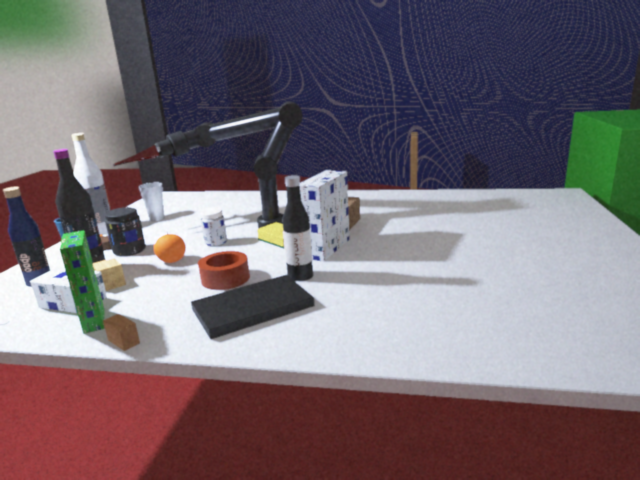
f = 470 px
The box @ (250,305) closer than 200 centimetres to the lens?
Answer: Yes.
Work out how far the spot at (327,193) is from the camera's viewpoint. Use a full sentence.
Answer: As far as I can tell, the spot at (327,193) is 111.1 centimetres from the camera.
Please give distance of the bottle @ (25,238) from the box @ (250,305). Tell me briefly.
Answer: The bottle @ (25,238) and the box @ (250,305) are 57.2 centimetres apart.
